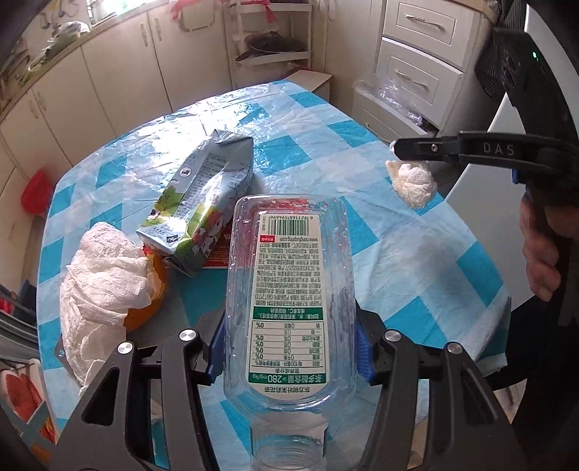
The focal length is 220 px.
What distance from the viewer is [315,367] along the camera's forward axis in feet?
0.25

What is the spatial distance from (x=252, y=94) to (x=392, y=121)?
49.6 centimetres

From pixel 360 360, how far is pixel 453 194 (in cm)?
56.7

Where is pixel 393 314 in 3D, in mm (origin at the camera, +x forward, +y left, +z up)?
(144, -77, -58)

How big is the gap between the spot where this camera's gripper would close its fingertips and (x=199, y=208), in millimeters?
87

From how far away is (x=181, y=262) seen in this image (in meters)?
0.14

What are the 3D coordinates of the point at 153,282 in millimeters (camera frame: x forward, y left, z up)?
(129, 91, -32)

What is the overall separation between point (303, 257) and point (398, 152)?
0.13 meters

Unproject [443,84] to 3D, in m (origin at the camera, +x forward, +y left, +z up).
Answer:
(0.419, -0.455, 0.441)

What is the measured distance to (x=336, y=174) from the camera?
22.0 centimetres

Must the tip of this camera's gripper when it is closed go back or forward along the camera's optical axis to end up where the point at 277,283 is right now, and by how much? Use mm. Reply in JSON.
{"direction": "back", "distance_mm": 39}

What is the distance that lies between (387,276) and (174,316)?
16.7 centimetres

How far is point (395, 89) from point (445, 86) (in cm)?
18.2

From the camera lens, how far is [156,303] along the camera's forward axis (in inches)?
5.25

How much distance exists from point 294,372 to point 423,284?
133 millimetres

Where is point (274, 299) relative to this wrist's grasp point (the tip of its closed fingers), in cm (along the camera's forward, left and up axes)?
(-4.2, 0.5, 0.9)

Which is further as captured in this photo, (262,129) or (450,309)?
(262,129)

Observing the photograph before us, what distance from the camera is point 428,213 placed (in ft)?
0.62

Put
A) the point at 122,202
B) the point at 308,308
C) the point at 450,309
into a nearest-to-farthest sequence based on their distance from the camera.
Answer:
the point at 308,308 < the point at 450,309 < the point at 122,202

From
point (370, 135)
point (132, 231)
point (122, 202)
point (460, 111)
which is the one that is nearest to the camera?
point (132, 231)

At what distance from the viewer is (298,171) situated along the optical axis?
0.22 metres

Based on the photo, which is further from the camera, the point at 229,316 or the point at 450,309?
the point at 450,309

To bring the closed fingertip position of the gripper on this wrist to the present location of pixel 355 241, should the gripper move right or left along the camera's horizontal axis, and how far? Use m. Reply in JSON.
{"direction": "right", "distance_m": 0.056}

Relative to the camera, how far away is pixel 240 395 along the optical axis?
0.238 ft

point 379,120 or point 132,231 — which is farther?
point 379,120

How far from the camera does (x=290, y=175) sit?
0.724 feet

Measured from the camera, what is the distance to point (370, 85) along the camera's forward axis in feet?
1.98
